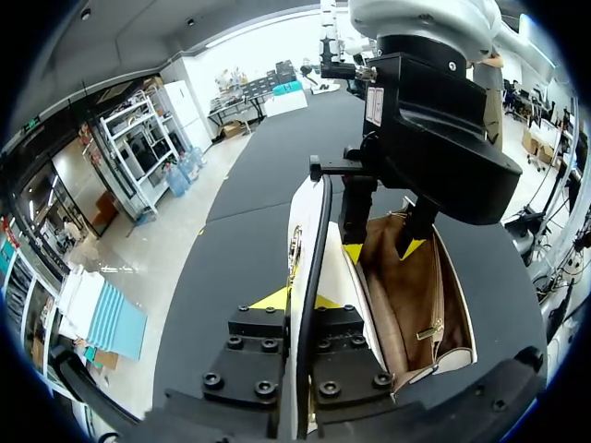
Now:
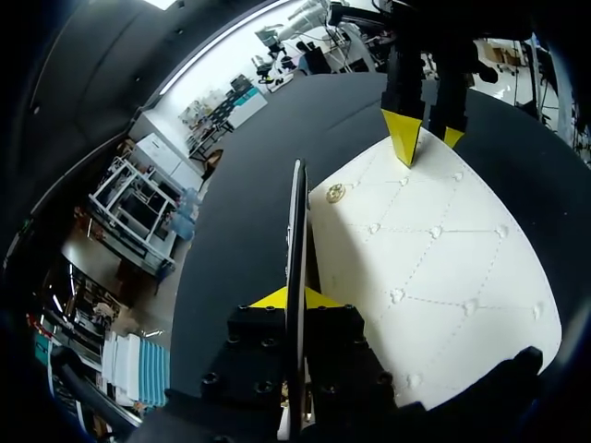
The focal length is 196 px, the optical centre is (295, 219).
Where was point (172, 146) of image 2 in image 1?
[196, 100]
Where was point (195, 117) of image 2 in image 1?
[228, 81]
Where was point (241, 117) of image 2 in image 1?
[277, 108]
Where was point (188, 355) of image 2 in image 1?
[187, 338]
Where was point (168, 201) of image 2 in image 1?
[172, 152]
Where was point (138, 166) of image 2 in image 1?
[156, 107]
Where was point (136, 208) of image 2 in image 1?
[140, 147]
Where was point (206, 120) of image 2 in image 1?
[238, 88]
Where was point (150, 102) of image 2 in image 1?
[193, 50]
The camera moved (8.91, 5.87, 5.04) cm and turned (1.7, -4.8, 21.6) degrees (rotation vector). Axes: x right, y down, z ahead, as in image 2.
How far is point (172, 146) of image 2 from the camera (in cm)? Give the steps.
In image 1: (196, 100)
Lens distortion: too large to triangulate
Estimated depth ≈ 424.9 cm
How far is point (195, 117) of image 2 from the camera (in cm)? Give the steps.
In image 1: (228, 81)
Lens distortion: too large to triangulate
Estimated depth ≈ 442.6 cm
